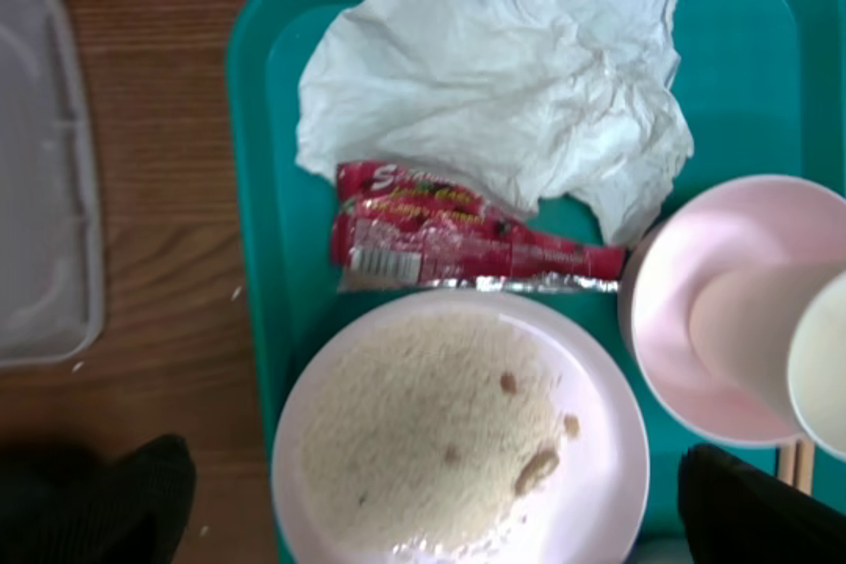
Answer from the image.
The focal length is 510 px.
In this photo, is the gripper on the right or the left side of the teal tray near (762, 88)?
left
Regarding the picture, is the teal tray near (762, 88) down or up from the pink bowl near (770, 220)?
up
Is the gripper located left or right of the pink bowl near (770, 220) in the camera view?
left
